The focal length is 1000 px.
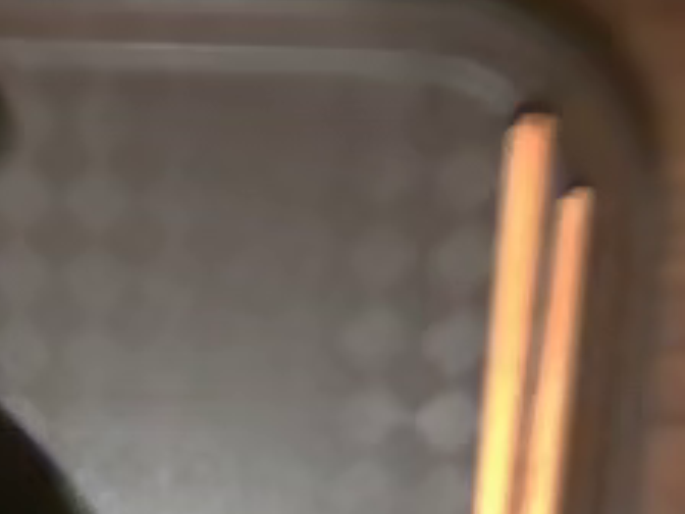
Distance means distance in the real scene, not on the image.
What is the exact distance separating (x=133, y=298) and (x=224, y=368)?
2.6 cm

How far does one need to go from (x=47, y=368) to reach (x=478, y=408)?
0.097 metres

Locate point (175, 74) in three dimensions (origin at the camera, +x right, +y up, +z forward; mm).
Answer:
(-37, 39, 215)

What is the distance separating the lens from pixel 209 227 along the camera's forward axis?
0.217m

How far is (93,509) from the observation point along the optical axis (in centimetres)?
22.3

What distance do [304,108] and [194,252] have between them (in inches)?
1.54

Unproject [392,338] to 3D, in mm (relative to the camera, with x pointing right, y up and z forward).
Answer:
(10, -18, 217)

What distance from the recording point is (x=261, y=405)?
0.720ft

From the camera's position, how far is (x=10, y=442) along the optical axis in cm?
22.2

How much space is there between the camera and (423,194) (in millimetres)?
215

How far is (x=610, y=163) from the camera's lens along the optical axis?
0.216 meters

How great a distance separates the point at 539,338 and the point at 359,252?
42mm

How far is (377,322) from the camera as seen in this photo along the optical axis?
21.8 centimetres

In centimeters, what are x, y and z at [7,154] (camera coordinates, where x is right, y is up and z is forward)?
(-7.6, 2.3, 21.7)

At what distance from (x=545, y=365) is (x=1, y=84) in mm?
134

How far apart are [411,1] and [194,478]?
11.4 cm

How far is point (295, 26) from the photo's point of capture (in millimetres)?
212

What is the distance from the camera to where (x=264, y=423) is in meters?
0.220
